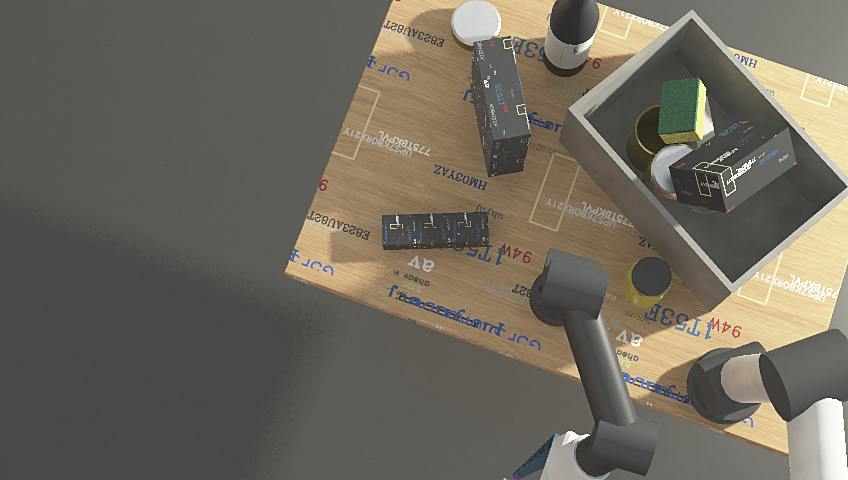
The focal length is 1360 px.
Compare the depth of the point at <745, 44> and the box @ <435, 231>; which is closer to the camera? The box @ <435, 231>
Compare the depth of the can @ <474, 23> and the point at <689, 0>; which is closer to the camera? The can @ <474, 23>
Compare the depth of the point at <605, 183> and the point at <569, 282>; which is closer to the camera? The point at <569, 282>
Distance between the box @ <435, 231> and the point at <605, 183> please About 1.0ft
